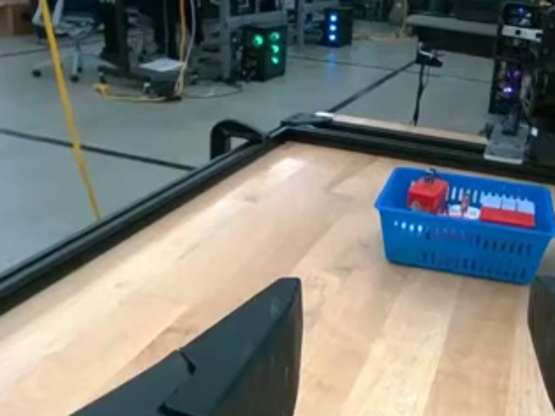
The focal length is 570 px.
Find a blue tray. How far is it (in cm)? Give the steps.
Location: (490, 251)
Endpoints: (379, 212), (552, 238)
Size in the image = √((552 - 379)² + (238 - 212)²) = 175 px
Real size ≈ 14.1 cm
Distance = focal length · real size / size in the image = 570 · 14.1 / 175 = 45.9 cm
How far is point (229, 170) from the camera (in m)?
0.680
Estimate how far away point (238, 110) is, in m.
4.094
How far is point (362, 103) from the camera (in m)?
4.073
